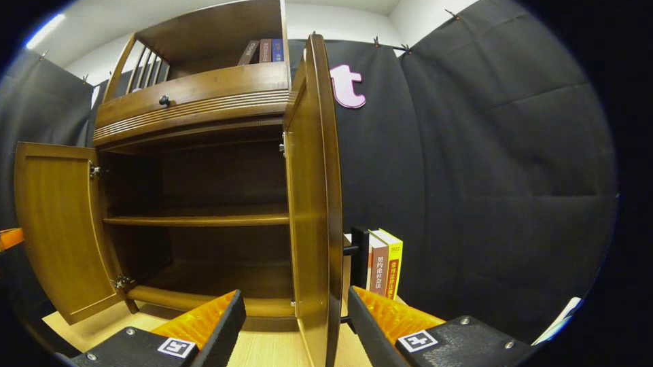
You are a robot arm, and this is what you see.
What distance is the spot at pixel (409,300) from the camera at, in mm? Close to 1060 mm.
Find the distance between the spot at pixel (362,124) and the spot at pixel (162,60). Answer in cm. 110.1 cm or so.
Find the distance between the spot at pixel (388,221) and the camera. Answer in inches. The depth is 41.7 in.
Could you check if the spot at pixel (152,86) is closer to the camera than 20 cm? No
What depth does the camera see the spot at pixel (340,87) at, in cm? Depth: 105.5 cm.
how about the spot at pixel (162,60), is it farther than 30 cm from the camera Yes
